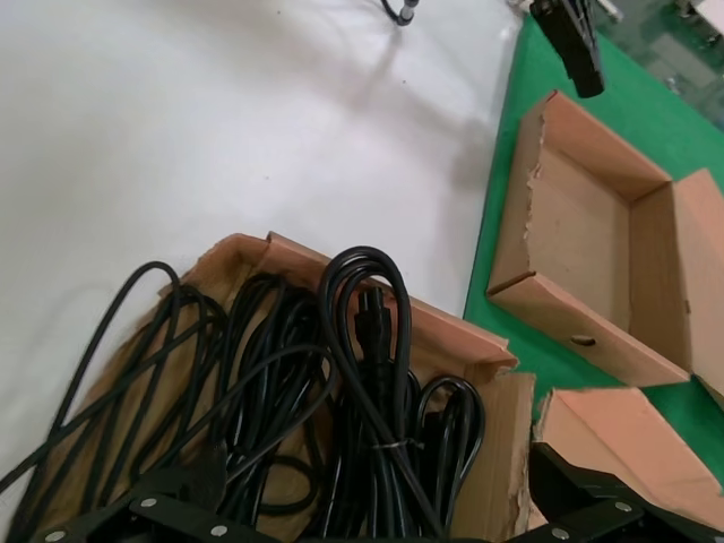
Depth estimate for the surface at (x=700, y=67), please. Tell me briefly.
Close to 3463 millimetres.

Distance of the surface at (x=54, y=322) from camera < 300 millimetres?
Yep.

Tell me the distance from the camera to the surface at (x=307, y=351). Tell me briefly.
Roughly 255 millimetres.

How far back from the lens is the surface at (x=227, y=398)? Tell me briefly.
Approximately 234 millimetres.

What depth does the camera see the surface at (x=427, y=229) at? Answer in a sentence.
That's 395 millimetres.

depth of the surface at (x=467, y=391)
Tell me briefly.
Around 295 millimetres.

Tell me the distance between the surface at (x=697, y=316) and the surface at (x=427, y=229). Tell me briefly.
Looks like 265 millimetres.

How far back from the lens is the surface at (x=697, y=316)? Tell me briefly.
Somewhere near 405 millimetres.

